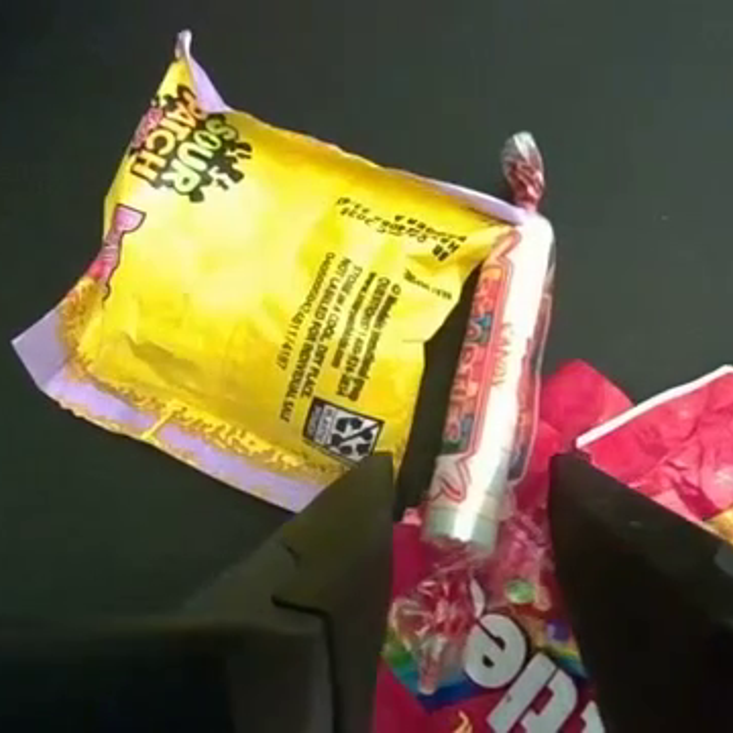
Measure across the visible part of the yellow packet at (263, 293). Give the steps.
Real span ≈ 6.3 cm
Endpoints: (177, 457), (339, 152)
Apparent span = sqrt((339 - 177)^2 + (457 - 152)^2) = 345 px
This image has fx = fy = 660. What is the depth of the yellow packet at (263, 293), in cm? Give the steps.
Depth = focal length * real span / apparent span = 660 * 6.3 / 345 = 12.1 cm
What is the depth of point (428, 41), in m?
0.147
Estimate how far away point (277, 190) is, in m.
0.121
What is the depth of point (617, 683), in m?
0.078
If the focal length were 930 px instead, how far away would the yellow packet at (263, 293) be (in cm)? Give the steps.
Depth = focal length * real span / apparent span = 930 * 6.3 / 345 = 17.0 cm
